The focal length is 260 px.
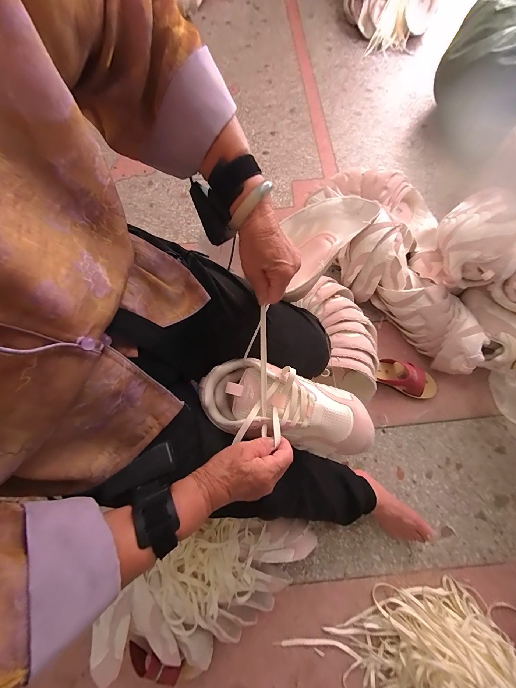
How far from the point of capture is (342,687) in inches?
21.45

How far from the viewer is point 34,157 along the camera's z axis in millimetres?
158

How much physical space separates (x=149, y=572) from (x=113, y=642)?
11.3 cm

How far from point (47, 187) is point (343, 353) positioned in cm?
53.1

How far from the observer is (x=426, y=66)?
1108 mm

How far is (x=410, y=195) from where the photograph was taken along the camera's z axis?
809 millimetres

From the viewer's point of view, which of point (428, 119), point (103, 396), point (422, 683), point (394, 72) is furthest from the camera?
point (394, 72)

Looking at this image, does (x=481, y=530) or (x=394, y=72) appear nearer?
(x=481, y=530)

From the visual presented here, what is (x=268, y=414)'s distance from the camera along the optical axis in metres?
0.354

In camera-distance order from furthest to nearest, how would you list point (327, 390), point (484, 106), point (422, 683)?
1. point (484, 106)
2. point (422, 683)
3. point (327, 390)

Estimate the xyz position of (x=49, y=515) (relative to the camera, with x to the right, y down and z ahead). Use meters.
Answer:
(-0.177, 0.146, 0.220)

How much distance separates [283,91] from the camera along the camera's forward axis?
3.557 feet

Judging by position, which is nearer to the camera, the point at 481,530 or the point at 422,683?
the point at 422,683

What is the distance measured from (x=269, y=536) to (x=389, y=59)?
1861 millimetres

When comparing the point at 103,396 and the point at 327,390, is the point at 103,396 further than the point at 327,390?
No

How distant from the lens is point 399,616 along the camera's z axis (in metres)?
0.560

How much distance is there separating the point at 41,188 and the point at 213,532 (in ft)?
1.871

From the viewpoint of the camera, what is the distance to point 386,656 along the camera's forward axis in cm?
54.8

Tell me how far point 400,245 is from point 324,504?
2.085ft

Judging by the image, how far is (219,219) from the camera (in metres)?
0.306

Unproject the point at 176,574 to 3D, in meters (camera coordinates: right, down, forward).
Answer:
(-0.150, 0.425, 0.478)

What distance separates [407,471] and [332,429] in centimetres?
47.0

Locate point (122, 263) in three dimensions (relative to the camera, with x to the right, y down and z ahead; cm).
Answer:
(-12.5, -7.4, 23.8)
